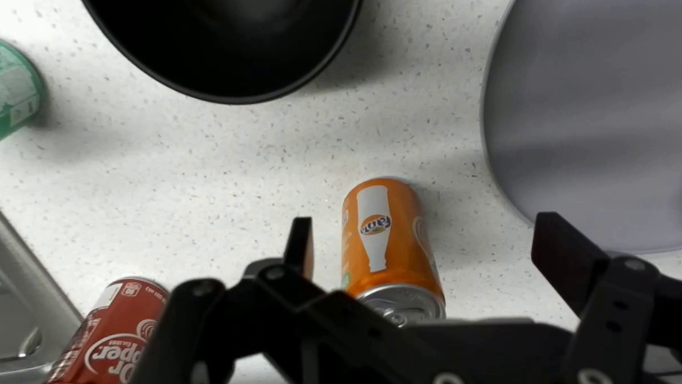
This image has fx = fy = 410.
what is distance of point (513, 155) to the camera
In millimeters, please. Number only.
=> 270
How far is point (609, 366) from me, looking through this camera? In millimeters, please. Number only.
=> 71
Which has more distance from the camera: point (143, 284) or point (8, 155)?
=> point (143, 284)
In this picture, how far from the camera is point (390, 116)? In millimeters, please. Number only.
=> 266
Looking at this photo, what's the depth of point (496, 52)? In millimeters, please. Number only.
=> 226
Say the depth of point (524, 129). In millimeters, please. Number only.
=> 263
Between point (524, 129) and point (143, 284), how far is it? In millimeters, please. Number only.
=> 313
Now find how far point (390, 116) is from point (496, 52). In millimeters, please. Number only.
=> 74
